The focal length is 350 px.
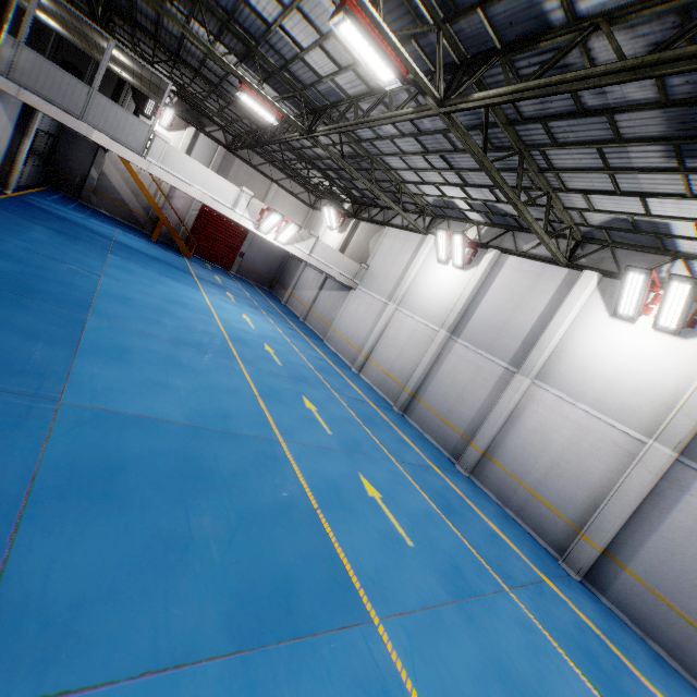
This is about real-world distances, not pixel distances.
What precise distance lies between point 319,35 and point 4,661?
1272cm

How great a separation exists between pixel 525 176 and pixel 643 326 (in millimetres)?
5496

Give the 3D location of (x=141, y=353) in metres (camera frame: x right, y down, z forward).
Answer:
(-4.89, 0.12, 8.22)

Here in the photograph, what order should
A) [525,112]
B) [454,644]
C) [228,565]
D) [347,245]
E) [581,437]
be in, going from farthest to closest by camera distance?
[347,245], [581,437], [525,112], [454,644], [228,565]

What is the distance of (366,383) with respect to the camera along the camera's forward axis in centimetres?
1748

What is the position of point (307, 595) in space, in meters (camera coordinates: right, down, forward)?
(-0.53, 3.22, 4.55)

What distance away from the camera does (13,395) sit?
505 centimetres

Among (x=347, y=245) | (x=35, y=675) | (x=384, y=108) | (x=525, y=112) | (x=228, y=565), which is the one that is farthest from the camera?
(x=347, y=245)

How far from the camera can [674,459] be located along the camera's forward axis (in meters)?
8.67

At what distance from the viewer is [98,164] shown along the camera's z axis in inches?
879

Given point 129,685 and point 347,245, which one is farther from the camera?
point 347,245

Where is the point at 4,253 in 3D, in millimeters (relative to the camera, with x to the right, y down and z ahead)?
(-9274, -2572, 9406)

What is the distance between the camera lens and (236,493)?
5586 mm

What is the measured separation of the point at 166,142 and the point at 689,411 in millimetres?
19347

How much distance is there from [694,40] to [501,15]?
294cm

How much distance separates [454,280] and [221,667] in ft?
49.4

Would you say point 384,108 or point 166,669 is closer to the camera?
point 166,669

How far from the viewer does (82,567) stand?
3.49 m

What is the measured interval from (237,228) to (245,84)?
1691 cm

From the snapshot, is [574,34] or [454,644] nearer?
[454,644]

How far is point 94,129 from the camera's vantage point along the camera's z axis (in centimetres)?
1291

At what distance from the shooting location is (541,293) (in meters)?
12.5

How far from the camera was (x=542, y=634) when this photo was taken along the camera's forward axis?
6359 mm
